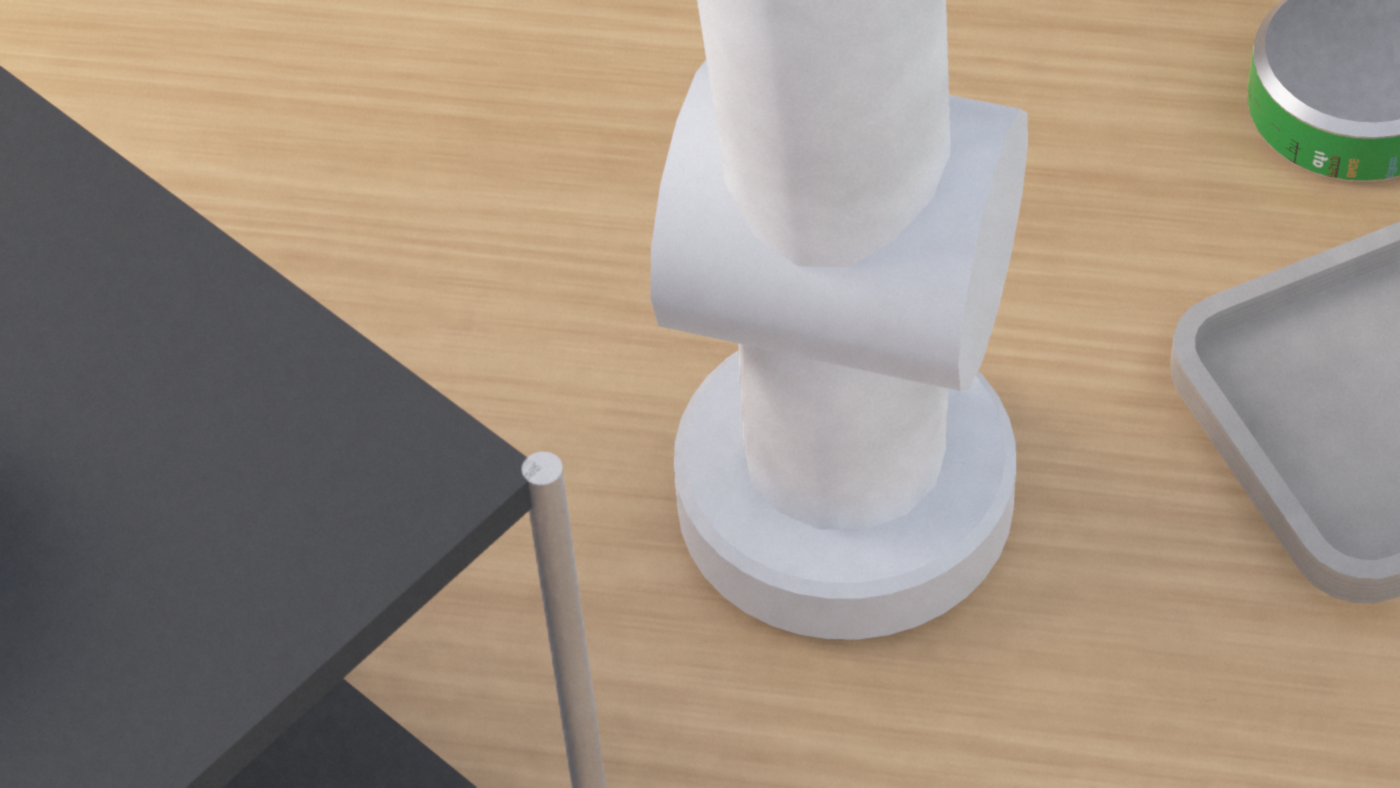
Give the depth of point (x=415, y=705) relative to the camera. 110.6 cm or so.
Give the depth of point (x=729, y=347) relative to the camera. 119.6 cm or so.
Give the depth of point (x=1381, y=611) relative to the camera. 111.2 cm or so.
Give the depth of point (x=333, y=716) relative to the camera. 109.0 cm or so.
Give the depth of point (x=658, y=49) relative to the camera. 129.0 cm or so.
